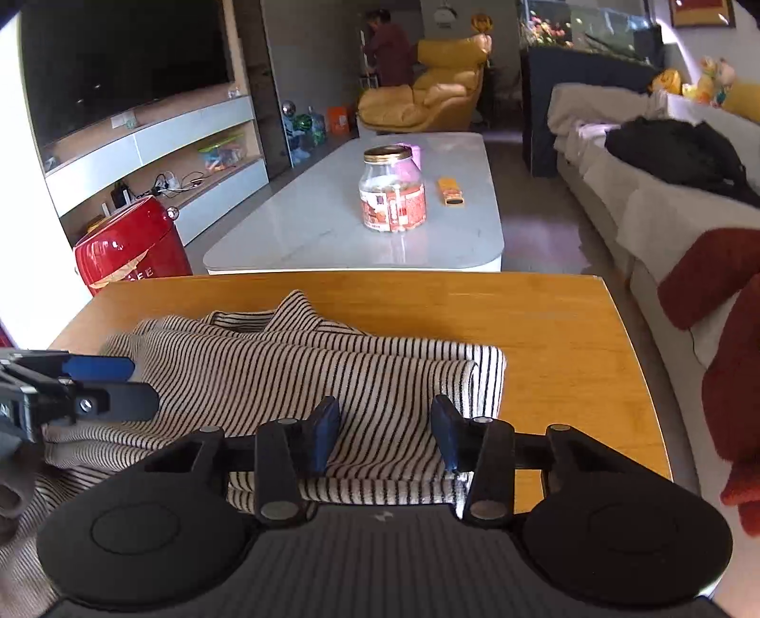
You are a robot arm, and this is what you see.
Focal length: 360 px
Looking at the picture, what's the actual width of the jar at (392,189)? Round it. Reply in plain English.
The real width of the jar at (392,189) is roughly 11 centimetres.
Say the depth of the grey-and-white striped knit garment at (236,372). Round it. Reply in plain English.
From the lens, the grey-and-white striped knit garment at (236,372) is about 16 centimetres away.
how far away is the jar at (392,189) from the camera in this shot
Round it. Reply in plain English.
In camera coordinates, the jar at (392,189) has a depth of 58 centimetres.
